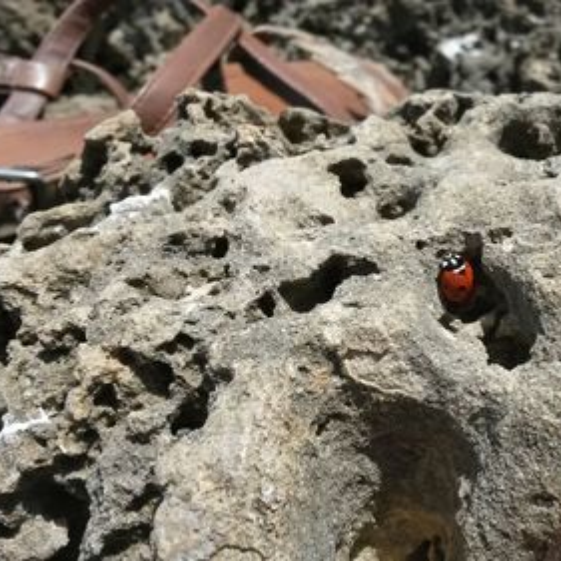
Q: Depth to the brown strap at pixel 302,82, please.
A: 38.7 cm
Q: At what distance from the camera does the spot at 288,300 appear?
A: 29.0 cm
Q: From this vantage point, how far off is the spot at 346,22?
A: 45.6 cm
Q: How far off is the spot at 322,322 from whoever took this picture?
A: 28.1 cm
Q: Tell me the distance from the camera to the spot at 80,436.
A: 28.8 cm
